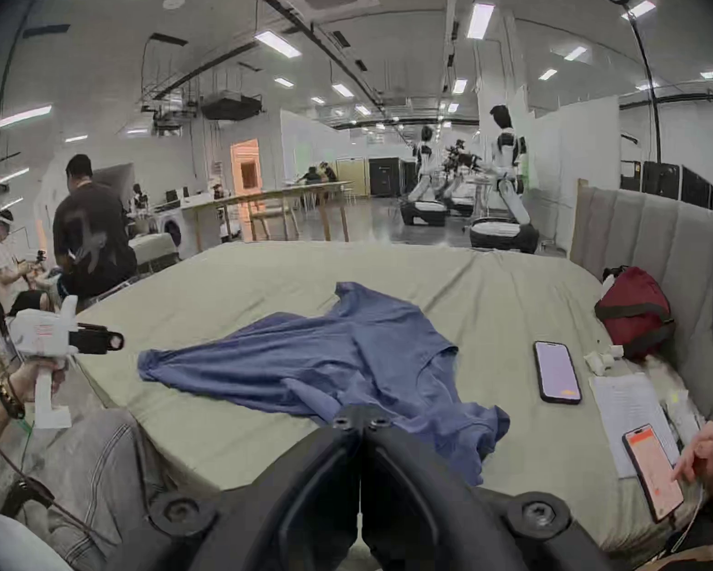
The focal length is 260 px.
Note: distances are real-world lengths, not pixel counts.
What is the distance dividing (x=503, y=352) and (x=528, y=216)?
2.355 metres

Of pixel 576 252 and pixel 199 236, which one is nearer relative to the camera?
pixel 576 252

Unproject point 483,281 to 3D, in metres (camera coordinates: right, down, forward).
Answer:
(0.393, -0.016, 0.742)

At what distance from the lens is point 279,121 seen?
611.2cm

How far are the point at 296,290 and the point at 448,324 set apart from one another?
1.468ft

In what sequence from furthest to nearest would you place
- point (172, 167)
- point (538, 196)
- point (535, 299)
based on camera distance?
point (172, 167) → point (538, 196) → point (535, 299)

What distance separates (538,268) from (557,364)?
58.4cm

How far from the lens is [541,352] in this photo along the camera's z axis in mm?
410

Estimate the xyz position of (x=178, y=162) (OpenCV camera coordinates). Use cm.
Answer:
(-527.8, -370.0, 601.6)

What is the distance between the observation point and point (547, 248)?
2613 millimetres

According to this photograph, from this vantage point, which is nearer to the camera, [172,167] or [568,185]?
[568,185]

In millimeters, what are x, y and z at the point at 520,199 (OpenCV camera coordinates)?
(1620, -872, 2153)

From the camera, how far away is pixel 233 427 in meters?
0.320

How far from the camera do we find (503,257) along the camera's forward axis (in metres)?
0.954

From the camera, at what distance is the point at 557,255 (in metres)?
2.402

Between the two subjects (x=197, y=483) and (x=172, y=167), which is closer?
(x=197, y=483)

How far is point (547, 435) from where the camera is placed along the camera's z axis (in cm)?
26.0

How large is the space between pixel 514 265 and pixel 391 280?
501 millimetres

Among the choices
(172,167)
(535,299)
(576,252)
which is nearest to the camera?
(535,299)

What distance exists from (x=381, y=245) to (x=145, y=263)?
195.7cm

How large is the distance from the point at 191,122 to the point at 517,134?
27.667ft

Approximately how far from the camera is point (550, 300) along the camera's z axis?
59.3 centimetres

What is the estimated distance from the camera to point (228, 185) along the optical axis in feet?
23.834
